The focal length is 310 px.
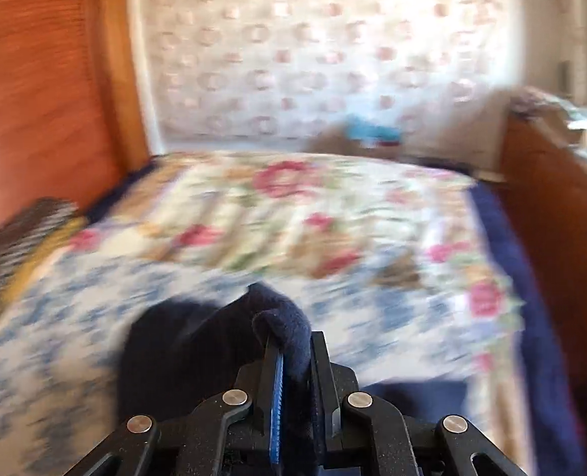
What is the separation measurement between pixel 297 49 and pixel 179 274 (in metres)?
1.729

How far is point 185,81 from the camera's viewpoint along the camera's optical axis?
6.004 ft

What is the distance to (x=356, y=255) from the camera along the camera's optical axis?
2.576ft

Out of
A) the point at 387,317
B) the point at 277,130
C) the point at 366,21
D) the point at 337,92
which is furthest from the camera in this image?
the point at 277,130

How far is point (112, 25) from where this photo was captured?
138.0cm

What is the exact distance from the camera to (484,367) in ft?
1.591

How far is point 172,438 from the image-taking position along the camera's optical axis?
6.0 centimetres

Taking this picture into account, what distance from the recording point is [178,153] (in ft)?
4.470

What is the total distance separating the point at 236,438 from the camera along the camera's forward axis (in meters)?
0.061

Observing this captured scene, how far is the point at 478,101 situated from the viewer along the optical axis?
151.2 cm

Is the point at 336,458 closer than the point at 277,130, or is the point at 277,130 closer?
the point at 336,458

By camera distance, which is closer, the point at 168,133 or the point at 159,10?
the point at 159,10

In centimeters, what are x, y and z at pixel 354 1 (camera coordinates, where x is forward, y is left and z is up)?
(137.1, -34.5, 135.8)

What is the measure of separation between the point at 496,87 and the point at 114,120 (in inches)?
81.00

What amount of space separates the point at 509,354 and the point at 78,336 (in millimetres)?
738

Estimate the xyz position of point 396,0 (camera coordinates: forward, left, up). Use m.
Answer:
(1.304, -0.572, 1.358)

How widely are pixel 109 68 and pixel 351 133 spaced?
133.2 cm

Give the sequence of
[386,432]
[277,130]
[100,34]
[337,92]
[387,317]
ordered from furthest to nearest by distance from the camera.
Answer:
[277,130] > [337,92] > [100,34] > [387,317] > [386,432]

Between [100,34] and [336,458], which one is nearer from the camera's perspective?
[336,458]

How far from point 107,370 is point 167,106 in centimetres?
214.5

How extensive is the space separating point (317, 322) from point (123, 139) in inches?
51.95

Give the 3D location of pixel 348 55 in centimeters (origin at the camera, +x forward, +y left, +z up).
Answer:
(158.8, -31.9, 107.8)

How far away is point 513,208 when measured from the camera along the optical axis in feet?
4.821
